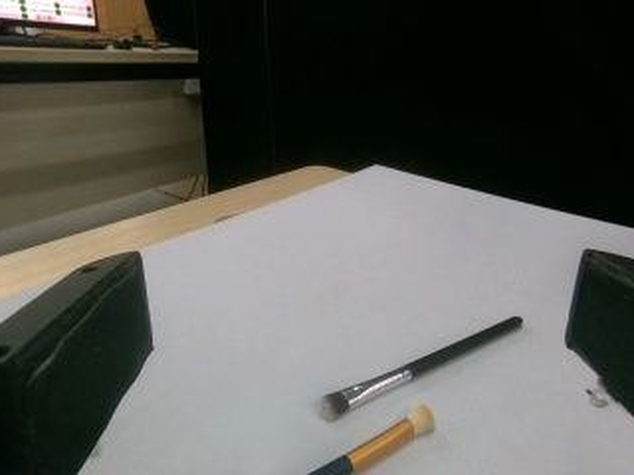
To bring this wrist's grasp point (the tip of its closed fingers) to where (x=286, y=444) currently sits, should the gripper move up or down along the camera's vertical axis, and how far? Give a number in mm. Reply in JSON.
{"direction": "down", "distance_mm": 83}

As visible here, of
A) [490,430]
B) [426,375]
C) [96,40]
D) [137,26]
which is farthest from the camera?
[137,26]

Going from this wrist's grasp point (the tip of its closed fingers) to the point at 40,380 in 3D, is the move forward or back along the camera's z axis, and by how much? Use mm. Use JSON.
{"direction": "back", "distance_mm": 56}

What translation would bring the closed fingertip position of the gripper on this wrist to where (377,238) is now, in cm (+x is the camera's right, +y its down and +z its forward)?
(4.5, -0.5, 27.6)

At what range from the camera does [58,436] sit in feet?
0.198

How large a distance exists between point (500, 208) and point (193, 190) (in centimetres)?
169.6

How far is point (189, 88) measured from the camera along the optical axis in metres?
1.695

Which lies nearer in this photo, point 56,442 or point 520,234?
point 56,442

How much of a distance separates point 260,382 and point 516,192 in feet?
3.417

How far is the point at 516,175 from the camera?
1.077 meters

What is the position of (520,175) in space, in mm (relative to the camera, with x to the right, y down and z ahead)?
(509, -156, 1073)

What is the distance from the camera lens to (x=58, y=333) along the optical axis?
6.2 centimetres

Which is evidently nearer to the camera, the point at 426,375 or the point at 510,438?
the point at 510,438

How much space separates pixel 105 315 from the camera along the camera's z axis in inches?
2.87

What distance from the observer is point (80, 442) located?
2.55 inches

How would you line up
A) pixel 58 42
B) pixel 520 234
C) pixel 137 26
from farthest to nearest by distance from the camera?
1. pixel 137 26
2. pixel 58 42
3. pixel 520 234

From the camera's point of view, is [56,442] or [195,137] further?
[195,137]

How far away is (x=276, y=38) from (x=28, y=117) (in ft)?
2.559

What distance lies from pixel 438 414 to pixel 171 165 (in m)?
1.722

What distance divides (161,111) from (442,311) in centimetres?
159.5

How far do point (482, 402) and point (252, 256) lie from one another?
0.629ft

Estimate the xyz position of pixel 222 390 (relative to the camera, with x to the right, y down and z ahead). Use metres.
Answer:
(-0.046, 0.075, 0.209)

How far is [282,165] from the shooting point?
156.1 centimetres

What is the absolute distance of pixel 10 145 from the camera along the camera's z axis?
122.1 cm

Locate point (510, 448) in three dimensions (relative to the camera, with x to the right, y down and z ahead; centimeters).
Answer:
(8.8, 9.6, 19.4)

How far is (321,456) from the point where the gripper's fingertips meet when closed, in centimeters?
11.1

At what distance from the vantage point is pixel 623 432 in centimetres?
21.0
